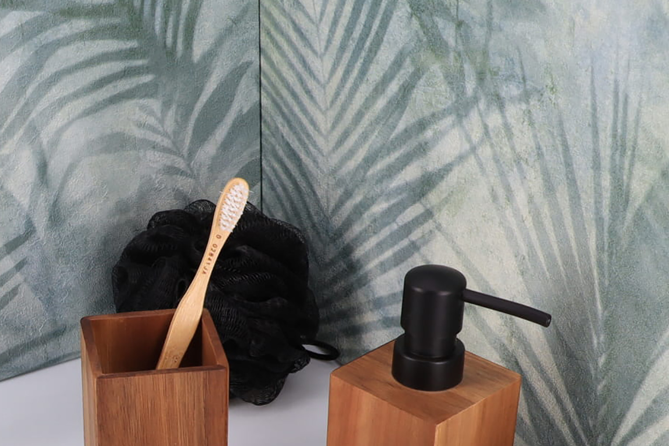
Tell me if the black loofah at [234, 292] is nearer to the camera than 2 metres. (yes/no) Yes.
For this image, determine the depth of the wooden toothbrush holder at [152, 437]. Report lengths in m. Approximately 0.810 metres.
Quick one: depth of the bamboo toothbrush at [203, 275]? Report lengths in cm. That's 82.8 centimetres.
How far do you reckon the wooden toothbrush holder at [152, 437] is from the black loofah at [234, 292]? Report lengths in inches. About 5.9 inches.
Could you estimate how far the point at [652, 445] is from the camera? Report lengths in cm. 78.8 centimetres.
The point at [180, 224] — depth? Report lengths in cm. It's roughly 96.6 centimetres from the lens.
